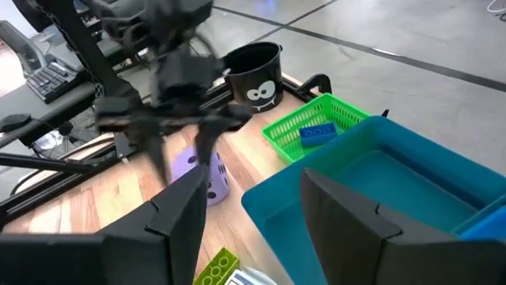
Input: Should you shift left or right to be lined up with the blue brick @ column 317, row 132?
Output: I'm going with right.
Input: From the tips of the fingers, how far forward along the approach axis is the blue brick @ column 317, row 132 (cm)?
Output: Roughly 36.6cm ahead of the tips.
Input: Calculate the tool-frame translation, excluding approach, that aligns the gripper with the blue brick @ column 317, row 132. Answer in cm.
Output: Move the gripper 14.5cm to the right and 12.5cm down.
